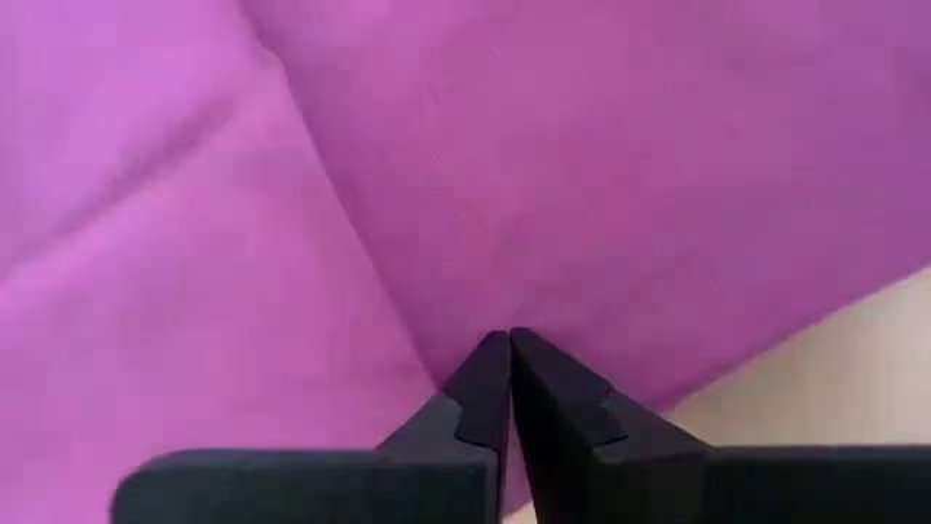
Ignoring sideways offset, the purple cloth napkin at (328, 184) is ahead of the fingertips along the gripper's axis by 0.03 metres.
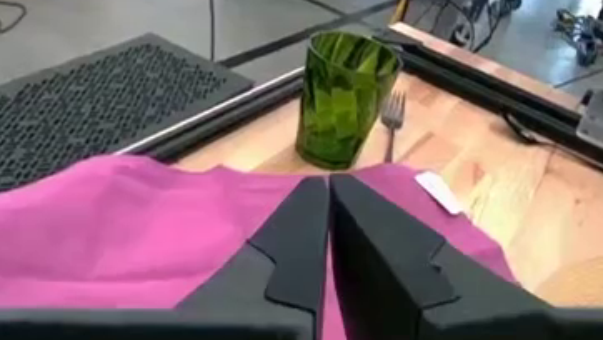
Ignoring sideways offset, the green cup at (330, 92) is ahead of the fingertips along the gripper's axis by 0.38 metres.
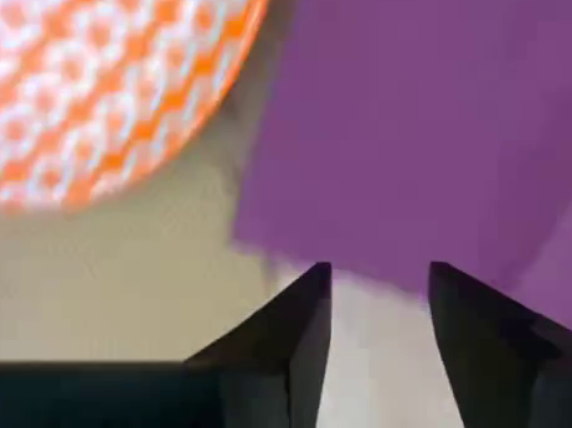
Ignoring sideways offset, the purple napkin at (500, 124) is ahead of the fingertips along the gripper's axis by 0.05 metres.
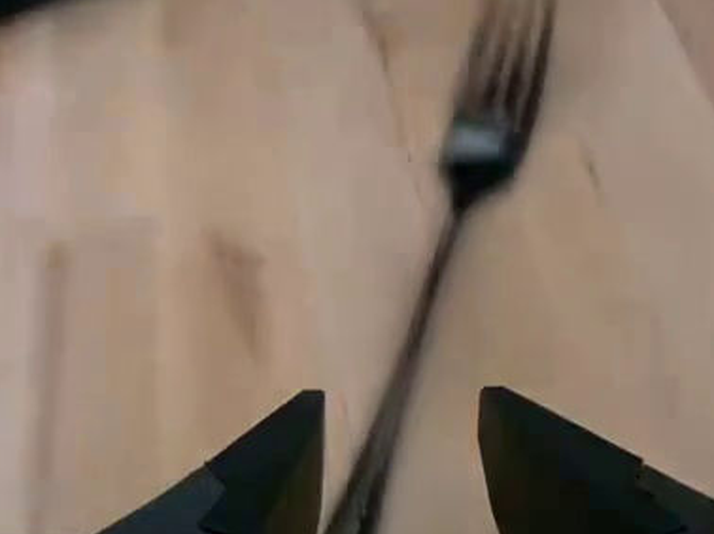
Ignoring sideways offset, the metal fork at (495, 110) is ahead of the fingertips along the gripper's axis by 0.11 metres.
